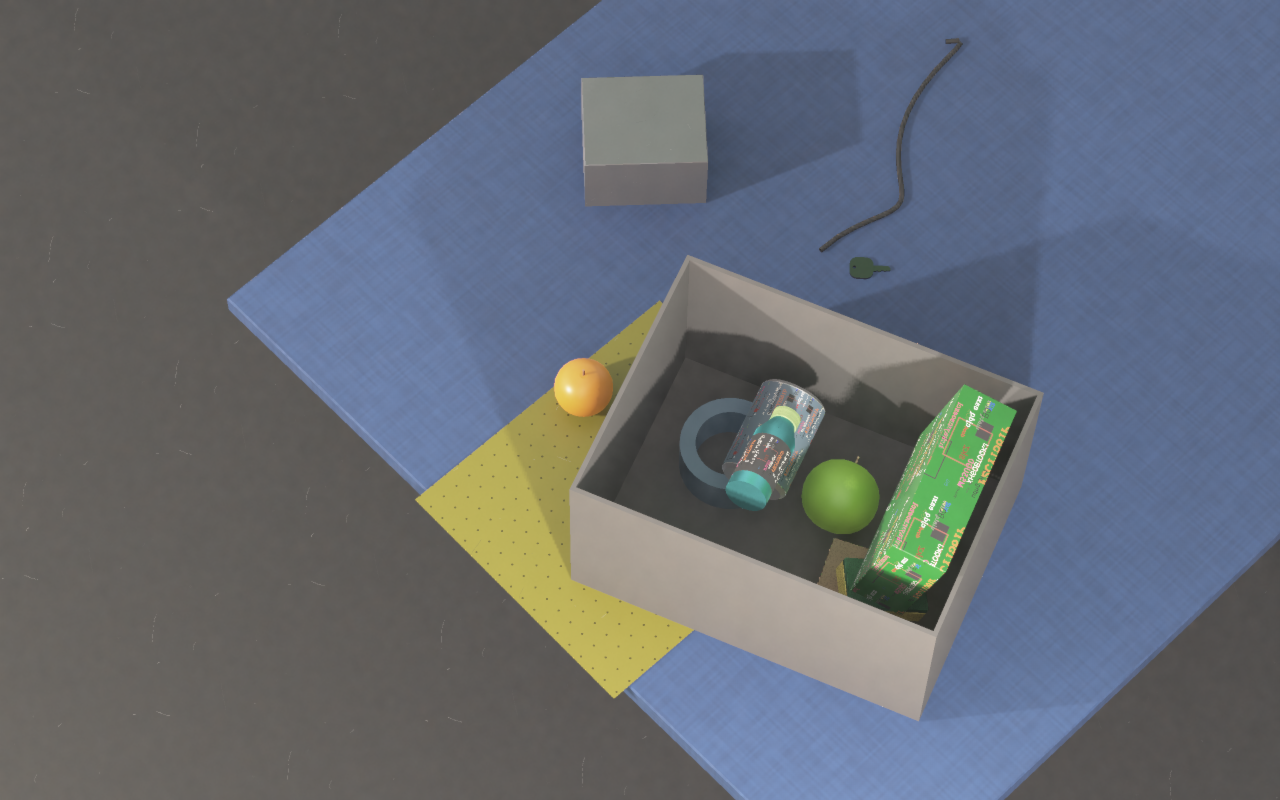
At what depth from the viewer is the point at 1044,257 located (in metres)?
4.00

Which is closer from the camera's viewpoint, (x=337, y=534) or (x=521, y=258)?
(x=521, y=258)

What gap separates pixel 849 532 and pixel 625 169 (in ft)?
1.60

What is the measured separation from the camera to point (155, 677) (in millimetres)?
4498

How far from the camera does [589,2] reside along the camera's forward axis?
4.97 metres

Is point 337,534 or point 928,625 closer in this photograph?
point 928,625

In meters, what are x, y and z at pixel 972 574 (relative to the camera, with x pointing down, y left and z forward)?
(0.180, -0.343, 3.679)

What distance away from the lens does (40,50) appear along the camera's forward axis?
4.93 metres

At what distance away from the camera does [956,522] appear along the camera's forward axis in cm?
357.4

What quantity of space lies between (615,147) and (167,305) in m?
1.00

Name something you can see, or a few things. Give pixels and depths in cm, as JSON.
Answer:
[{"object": "key", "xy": [864, 268], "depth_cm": 398.7}]

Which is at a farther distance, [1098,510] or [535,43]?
[535,43]

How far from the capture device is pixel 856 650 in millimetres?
3652

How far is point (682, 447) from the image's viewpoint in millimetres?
3827

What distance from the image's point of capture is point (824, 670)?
12.237 feet

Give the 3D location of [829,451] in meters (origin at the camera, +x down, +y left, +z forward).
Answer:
(0.056, -0.206, 3.880)

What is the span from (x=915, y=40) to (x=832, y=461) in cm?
59.8

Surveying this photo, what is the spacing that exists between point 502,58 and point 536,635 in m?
0.87
